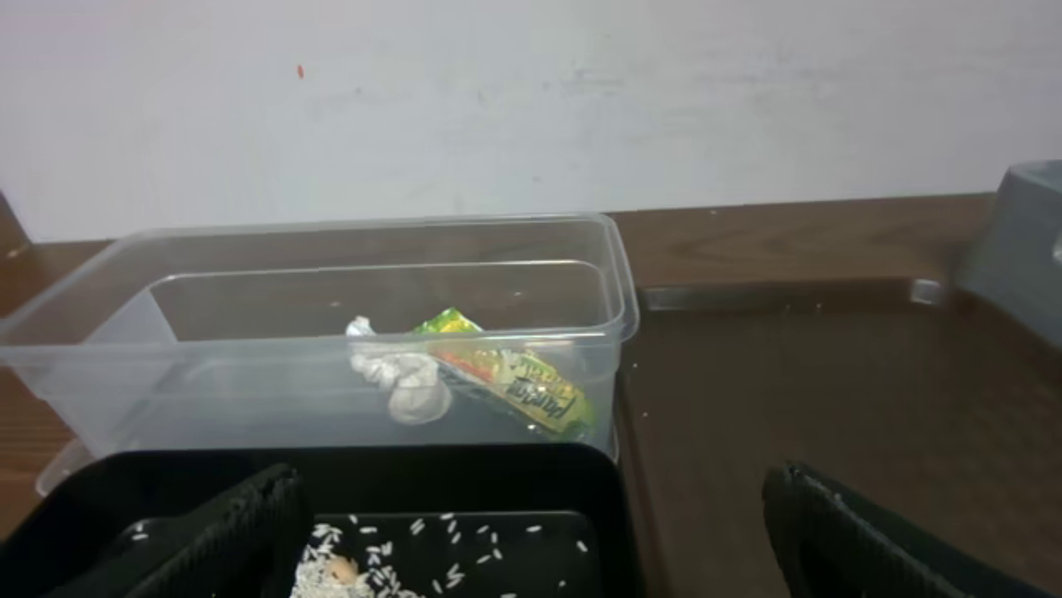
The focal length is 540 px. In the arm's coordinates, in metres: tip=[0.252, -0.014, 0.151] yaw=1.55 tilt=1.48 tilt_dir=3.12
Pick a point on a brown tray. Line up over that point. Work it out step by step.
Brown tray: at (880, 381)
Where the gripper would land: below the picture
Offset right in the picture: about 0.225 m
Offset up in the picture: about 0.211 m
Picture right, in the arm's axes = (cos(yaw), sin(yaw)) = (cos(1.55), sin(1.55)) = (0.021, 1.000)
Picture up, in the arm's axes = (-sin(yaw), cos(yaw)) = (-1.000, 0.021)
Move = offset right * picture right + offset up * picture up = 0.225 * (0.021, 1.000) + 0.211 * (-1.000, 0.021) = (-0.206, 0.229) m
Goal = tip + move = (0.252, -0.014) + (-0.206, 0.229) = (0.046, 0.215) m
Distance to move = sqrt((-0.206)^2 + 0.229^2) = 0.308 m
Lined up to begin with (within 0.02 m)? 0.308 >= 0.02, so no
